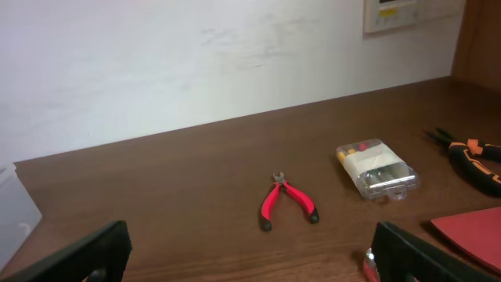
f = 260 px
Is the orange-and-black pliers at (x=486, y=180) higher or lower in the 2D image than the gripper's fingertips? higher
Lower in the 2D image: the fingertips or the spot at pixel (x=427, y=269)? the spot at pixel (x=427, y=269)
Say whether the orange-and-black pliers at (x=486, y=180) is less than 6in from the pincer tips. no
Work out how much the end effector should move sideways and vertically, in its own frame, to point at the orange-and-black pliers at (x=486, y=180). 11.2in right, 3.9in down
